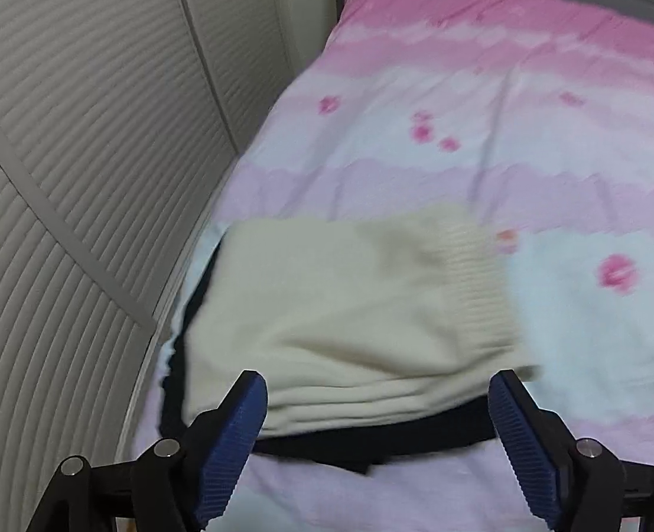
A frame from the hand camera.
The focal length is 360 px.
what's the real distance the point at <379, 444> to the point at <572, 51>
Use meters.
It comes to 1.131 m.
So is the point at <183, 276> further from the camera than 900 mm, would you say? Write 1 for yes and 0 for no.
1
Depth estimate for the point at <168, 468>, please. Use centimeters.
Somewhere near 7.0 cm.
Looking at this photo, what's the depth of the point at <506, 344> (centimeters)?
Roughly 26.3 cm from the viewpoint.
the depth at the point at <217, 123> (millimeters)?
About 1382 mm.
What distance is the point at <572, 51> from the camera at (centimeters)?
Estimated at 75.1 cm.
